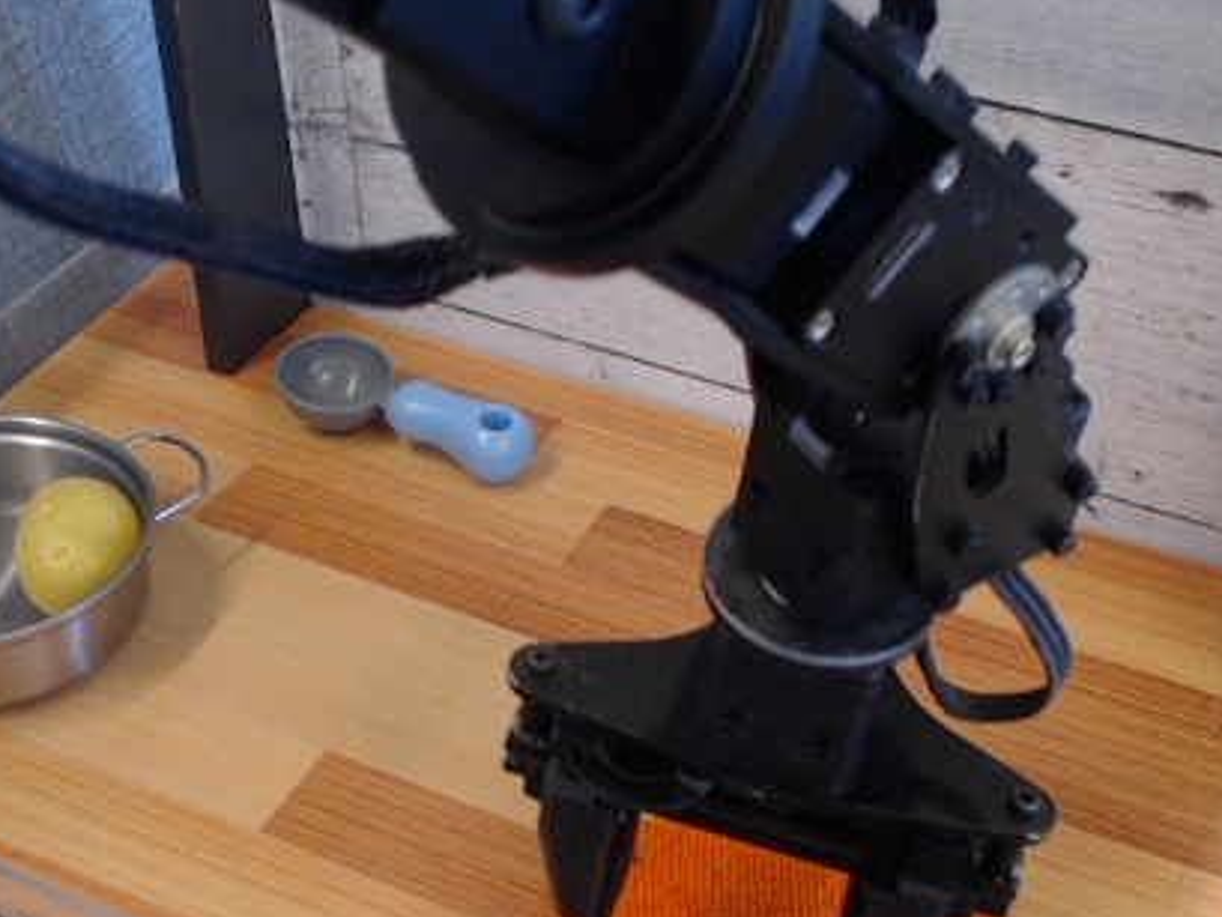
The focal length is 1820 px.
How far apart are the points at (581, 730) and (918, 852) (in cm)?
6.7
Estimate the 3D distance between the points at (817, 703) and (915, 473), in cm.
6.4
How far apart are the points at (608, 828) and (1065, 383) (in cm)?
12.0
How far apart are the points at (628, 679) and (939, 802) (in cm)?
6.1
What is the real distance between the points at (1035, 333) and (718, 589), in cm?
7.1
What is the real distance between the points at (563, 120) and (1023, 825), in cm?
18.5
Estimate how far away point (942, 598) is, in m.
0.28
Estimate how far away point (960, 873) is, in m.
0.33
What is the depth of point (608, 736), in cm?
34.1
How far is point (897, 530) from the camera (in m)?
0.27
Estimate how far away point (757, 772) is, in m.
0.32
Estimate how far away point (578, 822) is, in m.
0.34
